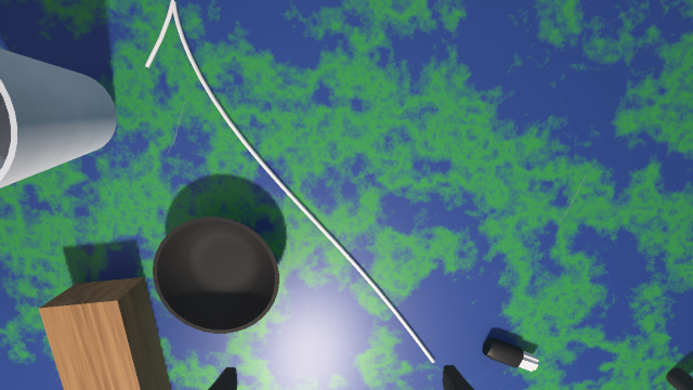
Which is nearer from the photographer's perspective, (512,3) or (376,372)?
(512,3)

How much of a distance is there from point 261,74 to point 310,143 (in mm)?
59

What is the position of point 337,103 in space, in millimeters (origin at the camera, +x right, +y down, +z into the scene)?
(-7, -66, 278)

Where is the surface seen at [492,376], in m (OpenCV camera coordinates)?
(0.124, 0.155, 0.330)

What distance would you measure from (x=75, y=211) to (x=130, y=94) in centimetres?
10.1

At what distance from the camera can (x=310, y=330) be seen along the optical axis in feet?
1.05

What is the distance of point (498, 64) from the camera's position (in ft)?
0.90

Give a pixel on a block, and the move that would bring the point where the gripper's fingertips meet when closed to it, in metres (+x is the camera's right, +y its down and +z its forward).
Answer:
[105,337], offset (-0.170, 0.040, 0.145)

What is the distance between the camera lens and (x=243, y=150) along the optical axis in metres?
0.28

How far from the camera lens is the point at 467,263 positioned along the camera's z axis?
0.31 meters

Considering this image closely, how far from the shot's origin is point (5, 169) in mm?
184

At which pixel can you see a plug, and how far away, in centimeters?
(509, 354), 31.0 centimeters

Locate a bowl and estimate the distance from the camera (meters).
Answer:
(216, 274), 0.303 meters

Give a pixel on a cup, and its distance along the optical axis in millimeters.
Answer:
(48, 116), 202 millimeters

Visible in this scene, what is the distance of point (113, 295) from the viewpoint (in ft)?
0.92

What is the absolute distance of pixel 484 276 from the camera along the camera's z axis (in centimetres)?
30.9

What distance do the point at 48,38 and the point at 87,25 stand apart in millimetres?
29

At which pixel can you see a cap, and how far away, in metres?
[680,379], 0.319 metres

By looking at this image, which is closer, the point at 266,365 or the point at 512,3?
the point at 512,3

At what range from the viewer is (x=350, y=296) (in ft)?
1.02

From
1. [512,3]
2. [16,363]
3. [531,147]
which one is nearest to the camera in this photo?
[512,3]

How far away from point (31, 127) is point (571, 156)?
13.23 inches
